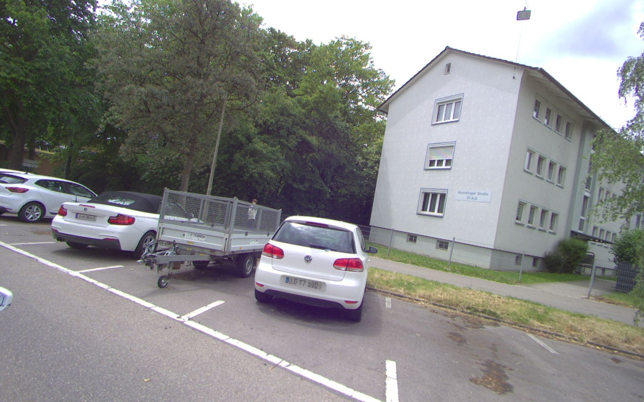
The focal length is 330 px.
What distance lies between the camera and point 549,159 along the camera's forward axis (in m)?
17.8

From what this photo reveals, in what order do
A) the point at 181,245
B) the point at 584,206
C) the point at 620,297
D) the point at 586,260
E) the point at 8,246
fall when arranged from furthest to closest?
the point at 584,206 > the point at 586,260 > the point at 620,297 > the point at 8,246 > the point at 181,245

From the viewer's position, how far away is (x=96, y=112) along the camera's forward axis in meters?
19.5

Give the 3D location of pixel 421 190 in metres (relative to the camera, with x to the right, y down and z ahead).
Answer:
(5.88, -1.15, 19.79)

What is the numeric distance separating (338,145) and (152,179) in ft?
40.7

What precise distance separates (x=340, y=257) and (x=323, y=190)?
59.3 feet

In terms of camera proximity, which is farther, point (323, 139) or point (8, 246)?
point (323, 139)

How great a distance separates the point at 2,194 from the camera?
9.62 meters

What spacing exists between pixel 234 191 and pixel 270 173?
9.85 ft

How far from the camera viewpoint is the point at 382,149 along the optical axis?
25933 millimetres

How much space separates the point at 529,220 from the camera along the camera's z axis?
56.8 feet

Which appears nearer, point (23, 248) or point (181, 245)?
point (181, 245)

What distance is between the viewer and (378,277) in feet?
29.2

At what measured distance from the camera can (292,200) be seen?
2220cm

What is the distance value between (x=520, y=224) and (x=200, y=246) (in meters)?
16.3

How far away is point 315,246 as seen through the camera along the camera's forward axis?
4790 mm

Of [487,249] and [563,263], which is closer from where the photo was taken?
[487,249]

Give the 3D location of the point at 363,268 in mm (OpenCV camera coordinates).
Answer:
(586, 827, 4897)

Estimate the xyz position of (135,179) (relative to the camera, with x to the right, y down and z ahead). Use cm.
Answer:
(-1403, -219, 2461)

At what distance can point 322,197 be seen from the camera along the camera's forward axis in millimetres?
23016

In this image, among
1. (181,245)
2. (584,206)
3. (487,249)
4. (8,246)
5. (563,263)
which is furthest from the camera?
(584,206)

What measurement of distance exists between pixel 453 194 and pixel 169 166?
16.7 meters

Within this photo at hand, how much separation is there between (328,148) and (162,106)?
11.7 meters
